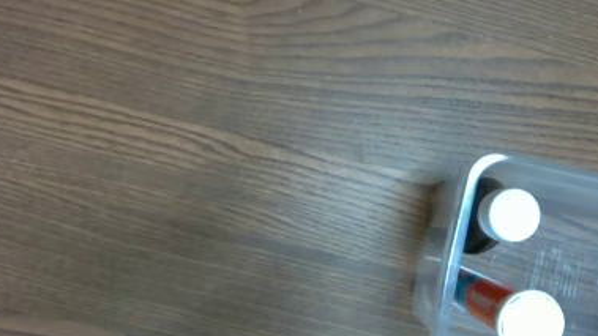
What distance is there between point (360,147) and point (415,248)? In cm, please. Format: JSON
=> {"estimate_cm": 8.8}
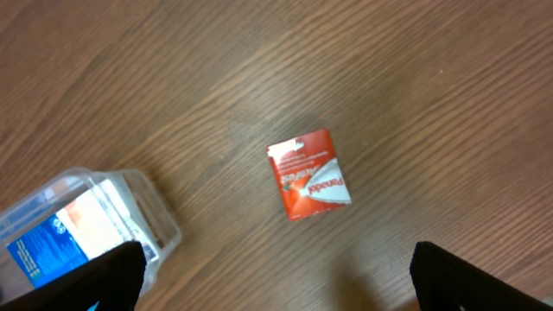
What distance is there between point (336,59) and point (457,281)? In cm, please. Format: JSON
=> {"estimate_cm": 28.7}
